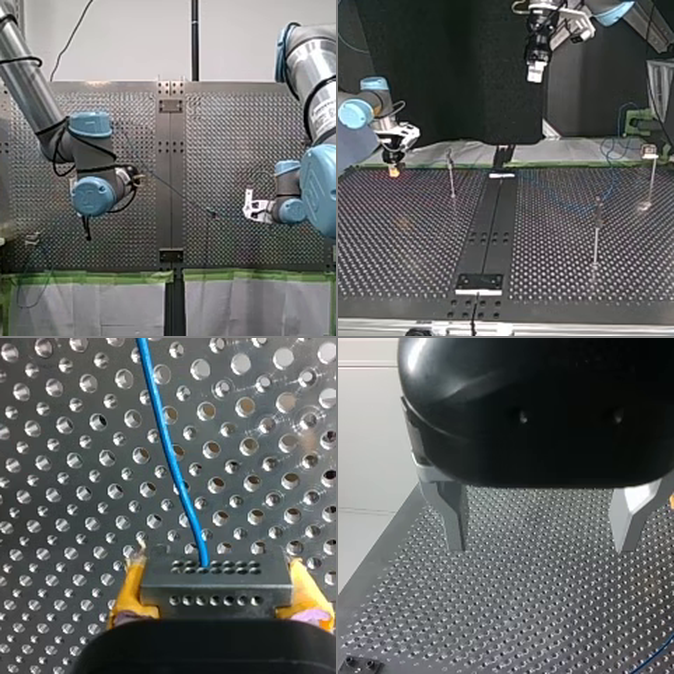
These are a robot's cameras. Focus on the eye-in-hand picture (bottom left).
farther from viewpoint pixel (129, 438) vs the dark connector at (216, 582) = pixel (129, 438)
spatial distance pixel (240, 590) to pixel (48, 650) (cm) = 25
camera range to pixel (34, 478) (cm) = 26
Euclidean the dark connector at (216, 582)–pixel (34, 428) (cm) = 17
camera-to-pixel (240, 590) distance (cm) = 11
